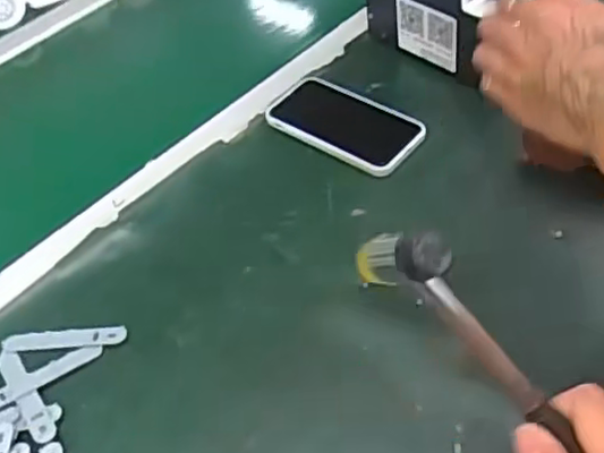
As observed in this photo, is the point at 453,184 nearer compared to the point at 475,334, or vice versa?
the point at 475,334

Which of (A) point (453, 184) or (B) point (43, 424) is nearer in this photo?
(B) point (43, 424)

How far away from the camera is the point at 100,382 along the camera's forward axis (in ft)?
1.80

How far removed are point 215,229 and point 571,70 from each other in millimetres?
309

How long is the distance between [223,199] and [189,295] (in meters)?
0.09

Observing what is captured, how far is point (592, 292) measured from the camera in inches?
21.22

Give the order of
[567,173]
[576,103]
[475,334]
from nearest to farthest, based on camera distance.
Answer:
[475,334] < [576,103] < [567,173]

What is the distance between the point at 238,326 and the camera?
1.890 feet

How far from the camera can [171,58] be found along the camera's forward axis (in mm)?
1231

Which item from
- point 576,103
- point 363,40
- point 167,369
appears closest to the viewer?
point 576,103

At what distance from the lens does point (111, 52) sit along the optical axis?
3.795 feet

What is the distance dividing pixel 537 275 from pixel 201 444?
0.28 metres

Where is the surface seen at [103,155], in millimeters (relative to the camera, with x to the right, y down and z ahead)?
(-320, -115, 1220)

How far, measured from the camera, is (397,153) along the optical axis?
66.1 cm

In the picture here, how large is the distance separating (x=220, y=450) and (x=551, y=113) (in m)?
0.32

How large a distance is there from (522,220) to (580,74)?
0.15m

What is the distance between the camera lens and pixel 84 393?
54.4 cm

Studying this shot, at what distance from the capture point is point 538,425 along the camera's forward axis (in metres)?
0.37

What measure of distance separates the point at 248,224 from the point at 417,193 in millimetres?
148

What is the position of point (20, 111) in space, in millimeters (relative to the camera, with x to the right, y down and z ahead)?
(-407, -167, 1099)

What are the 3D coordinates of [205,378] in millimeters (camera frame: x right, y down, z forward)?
(-69, 110, 545)

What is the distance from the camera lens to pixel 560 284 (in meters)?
0.55

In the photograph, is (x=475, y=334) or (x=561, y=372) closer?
(x=475, y=334)
